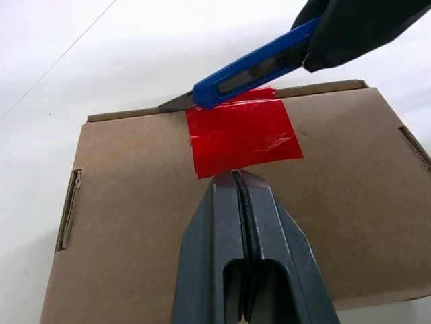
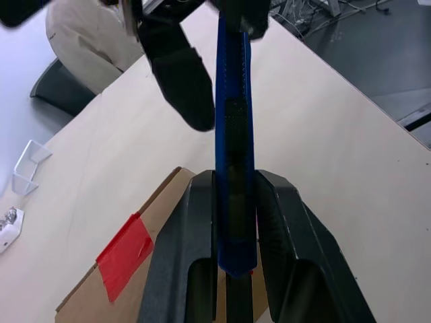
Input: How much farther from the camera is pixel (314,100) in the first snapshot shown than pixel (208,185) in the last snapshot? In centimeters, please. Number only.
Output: 5.8
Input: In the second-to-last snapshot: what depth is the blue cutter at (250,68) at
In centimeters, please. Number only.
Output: 11.7
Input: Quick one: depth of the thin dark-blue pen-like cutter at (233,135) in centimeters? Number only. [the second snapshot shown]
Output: 9.5
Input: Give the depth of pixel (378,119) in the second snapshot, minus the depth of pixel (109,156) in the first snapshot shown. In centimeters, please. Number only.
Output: 12.4
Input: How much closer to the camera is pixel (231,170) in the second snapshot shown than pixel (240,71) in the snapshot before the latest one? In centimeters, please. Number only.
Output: 2.8
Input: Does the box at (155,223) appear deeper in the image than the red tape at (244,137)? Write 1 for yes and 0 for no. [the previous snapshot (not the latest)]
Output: 0
